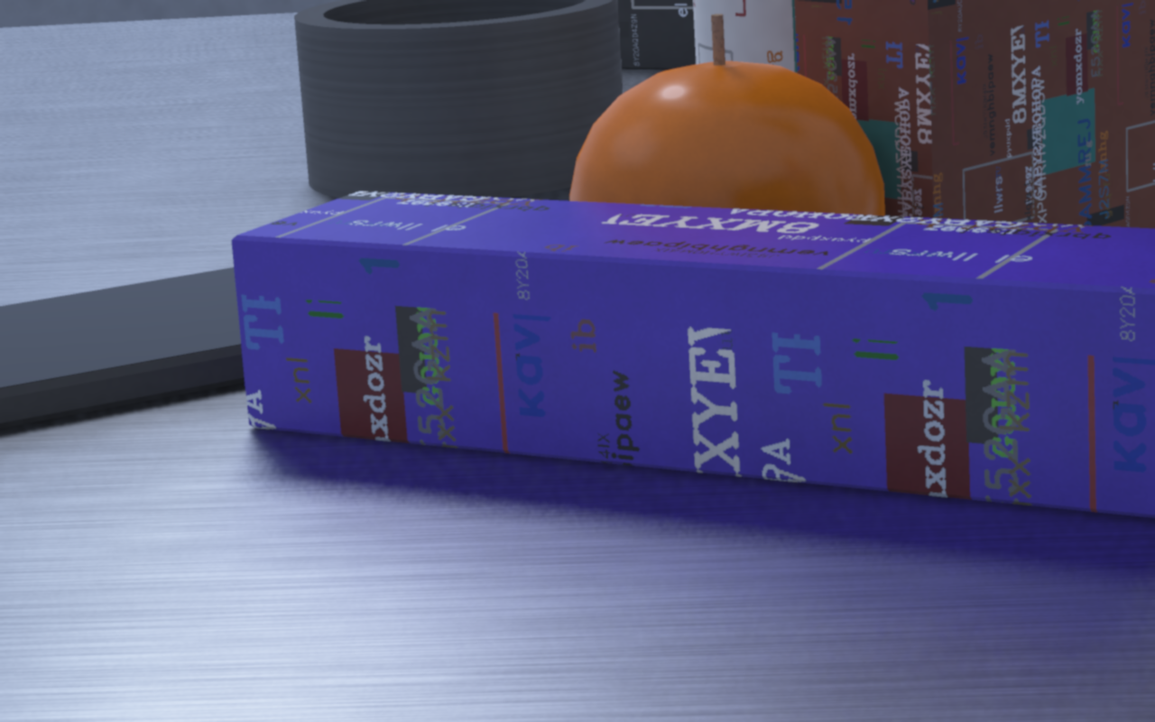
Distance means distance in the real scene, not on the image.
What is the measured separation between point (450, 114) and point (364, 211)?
7.96 inches

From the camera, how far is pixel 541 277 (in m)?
0.485

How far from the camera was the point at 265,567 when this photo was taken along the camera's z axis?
44.4cm

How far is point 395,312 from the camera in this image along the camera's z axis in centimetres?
50.2

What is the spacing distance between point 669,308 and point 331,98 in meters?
0.291

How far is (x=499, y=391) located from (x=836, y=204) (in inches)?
3.25

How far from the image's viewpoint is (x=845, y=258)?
0.465m

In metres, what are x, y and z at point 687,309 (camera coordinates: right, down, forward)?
(0.019, -0.009, 0.472)

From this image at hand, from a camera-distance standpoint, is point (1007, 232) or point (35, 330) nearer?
point (1007, 232)

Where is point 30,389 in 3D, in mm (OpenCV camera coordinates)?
(-110, 6, 538)

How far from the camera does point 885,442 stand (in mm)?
459

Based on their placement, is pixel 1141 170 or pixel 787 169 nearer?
pixel 787 169

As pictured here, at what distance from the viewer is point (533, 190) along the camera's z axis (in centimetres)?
74.0

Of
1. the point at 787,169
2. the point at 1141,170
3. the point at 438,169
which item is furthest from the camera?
the point at 438,169

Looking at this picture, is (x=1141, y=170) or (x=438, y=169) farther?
(x=438, y=169)

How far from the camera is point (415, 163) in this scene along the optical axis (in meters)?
0.735

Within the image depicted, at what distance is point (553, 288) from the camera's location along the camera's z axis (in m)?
0.484

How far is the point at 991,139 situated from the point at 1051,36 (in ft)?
0.092

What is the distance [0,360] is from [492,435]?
0.121 meters

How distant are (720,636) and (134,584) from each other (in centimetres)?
10.2

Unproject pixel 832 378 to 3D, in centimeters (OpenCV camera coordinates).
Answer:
(4.4, 0.3, 46.1)

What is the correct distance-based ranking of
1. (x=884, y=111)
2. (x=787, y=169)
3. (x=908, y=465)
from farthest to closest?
(x=884, y=111) > (x=787, y=169) > (x=908, y=465)

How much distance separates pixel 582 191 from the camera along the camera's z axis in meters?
0.543
